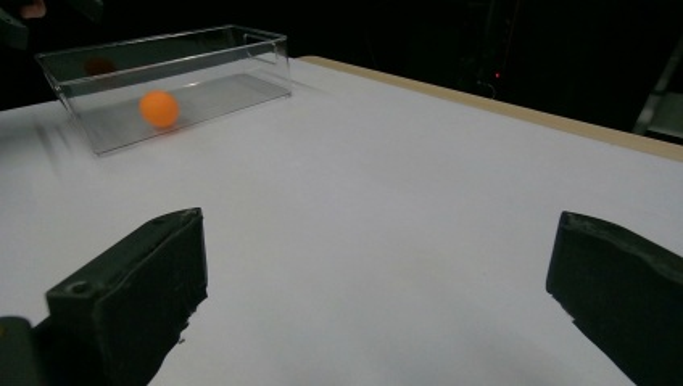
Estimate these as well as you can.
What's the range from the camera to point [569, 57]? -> 120.9 centimetres or so.
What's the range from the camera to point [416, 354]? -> 17.6 centimetres or so.
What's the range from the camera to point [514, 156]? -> 33.4 centimetres or so.
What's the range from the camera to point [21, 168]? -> 35.5 centimetres or so.
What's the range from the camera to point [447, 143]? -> 36.0 centimetres or so.
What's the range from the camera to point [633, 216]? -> 25.6 centimetres or so.
